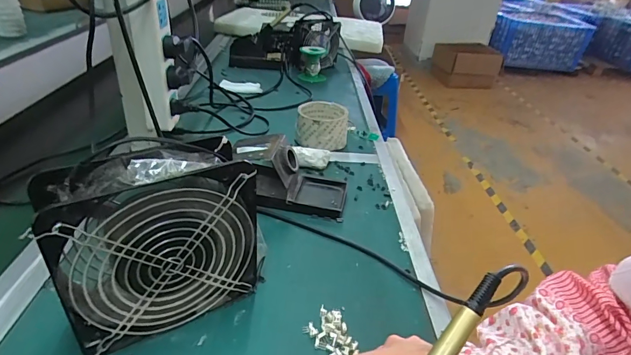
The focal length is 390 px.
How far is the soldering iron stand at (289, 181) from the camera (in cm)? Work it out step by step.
Endpoints: (233, 144), (340, 217)
True size ≈ 17.0 cm
Apparent size = √((340 − 233)² + (217 − 144)²) = 130 px
Depth = focal length × true size ÷ apparent size = 390 × 17.0 ÷ 130 = 51.0 cm
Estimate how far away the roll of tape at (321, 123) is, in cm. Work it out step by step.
Endpoints: (295, 126), (348, 126)
True size ≈ 8.9 cm
Apparent size = 348 − 295 = 53 px
Depth = focal length × true size ÷ apparent size = 390 × 8.9 ÷ 53 = 65.5 cm
